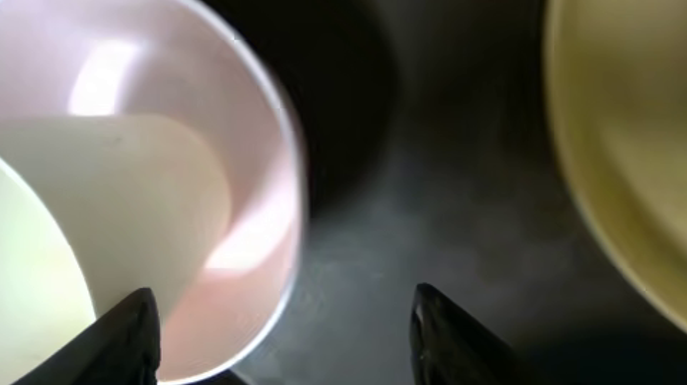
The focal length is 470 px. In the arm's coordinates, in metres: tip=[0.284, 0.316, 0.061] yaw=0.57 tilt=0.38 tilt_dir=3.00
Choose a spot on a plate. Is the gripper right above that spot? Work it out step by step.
Plate: at (637, 90)
Spot straight below the gripper: (334, 225)
Error right in the picture ≈ 0.081 m
Error up in the picture ≈ 0.047 m
Picture right, in the arm's axes = (cos(yaw), sin(yaw)) = (cos(0.57), sin(0.57)) = (0.842, 0.540)
Picture up, in the arm's axes = (-sin(yaw), cos(yaw)) = (-0.540, 0.842)
Move = error right × picture right + error up × picture up = 0.081 × (0.842, 0.540) + 0.047 × (-0.540, 0.842) = (0.043, 0.083) m
Goal = tip + move = (0.284, 0.316) + (0.043, 0.083) = (0.327, 0.399) m
Length of the move = √(0.043² + 0.083²) = 0.093 m
Lined up (within 0.02 m)? 0.093 ≥ 0.02, so no
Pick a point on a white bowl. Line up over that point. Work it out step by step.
White bowl: at (153, 90)
Spot straight below the gripper: (334, 225)
Error right in the picture ≈ -0.063 m
Error up in the picture ≈ 0.045 m
Picture right, in the arm's axes = (cos(yaw), sin(yaw)) = (cos(0.57), sin(0.57)) = (0.842, 0.540)
Picture up, in the arm's axes = (-sin(yaw), cos(yaw)) = (-0.540, 0.842)
Move = error right × picture right + error up × picture up = -0.063 × (0.842, 0.540) + 0.045 × (-0.540, 0.842) = (-0.077, 0.004) m
Goal = tip + move = (0.284, 0.316) + (-0.077, 0.004) = (0.207, 0.320) m
Length of the move = √((-0.077)² + 0.004²) = 0.077 m
Lined up to begin with (within 0.02 m)? 0.077 ≥ 0.02, so no
